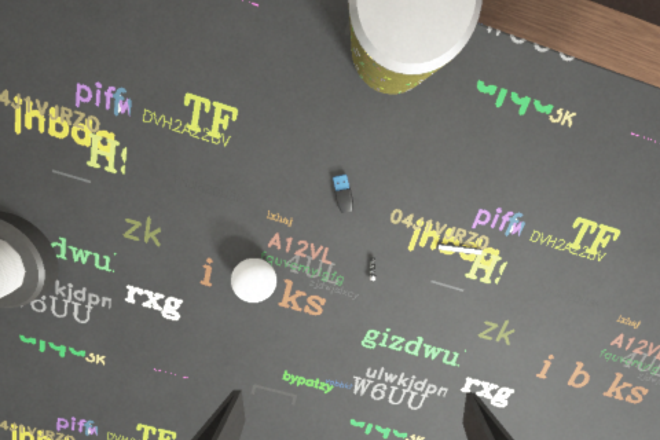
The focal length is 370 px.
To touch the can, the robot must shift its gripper 26 millimeters to the right, 124 millimeters up and 120 millimeters forward.
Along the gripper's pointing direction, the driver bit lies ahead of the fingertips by 231 millimeters.
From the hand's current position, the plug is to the left.
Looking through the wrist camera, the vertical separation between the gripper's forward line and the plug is 22 millimeters up.
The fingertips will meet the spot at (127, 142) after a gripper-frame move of 196 millimeters to the left, 65 millimeters up and 240 millimeters forward.
